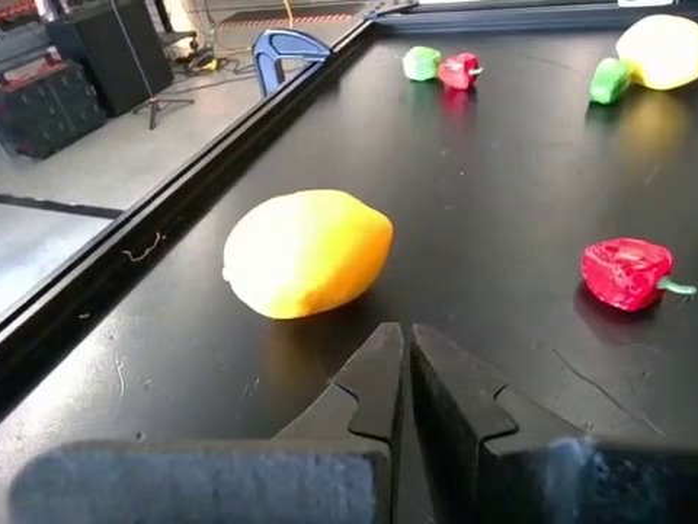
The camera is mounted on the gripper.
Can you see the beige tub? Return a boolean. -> False
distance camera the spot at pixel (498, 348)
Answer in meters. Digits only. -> 0.201
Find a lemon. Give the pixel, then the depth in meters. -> (310, 255), 0.204 meters
